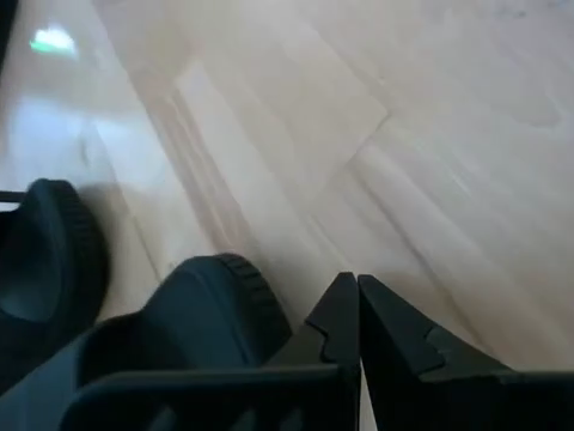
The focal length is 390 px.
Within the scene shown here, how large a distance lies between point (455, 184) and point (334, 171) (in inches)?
1.58

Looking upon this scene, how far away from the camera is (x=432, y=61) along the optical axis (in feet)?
0.339

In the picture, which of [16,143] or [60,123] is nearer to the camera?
[60,123]

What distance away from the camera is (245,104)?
15.7cm

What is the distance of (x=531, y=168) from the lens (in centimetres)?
8.5

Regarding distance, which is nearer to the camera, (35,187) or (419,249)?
(419,249)

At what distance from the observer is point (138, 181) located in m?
0.217

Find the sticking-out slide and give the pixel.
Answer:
(193, 314)

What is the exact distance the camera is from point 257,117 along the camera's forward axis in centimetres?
15.2

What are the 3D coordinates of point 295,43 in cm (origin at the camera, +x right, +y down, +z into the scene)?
(0.3, -6.1, 13.9)

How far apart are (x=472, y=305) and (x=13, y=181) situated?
417 millimetres

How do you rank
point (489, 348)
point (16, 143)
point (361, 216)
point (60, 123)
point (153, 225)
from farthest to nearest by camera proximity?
1. point (16, 143)
2. point (60, 123)
3. point (153, 225)
4. point (361, 216)
5. point (489, 348)

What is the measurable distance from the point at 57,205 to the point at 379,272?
197 mm

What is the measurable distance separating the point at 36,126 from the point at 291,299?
308 millimetres

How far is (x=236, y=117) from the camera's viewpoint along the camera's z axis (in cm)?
16.1

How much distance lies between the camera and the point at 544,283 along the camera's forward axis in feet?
0.272

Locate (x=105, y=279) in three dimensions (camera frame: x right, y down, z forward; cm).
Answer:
(-10.8, 3.9, 24.2)

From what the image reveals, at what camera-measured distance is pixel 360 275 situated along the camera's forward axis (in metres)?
0.105
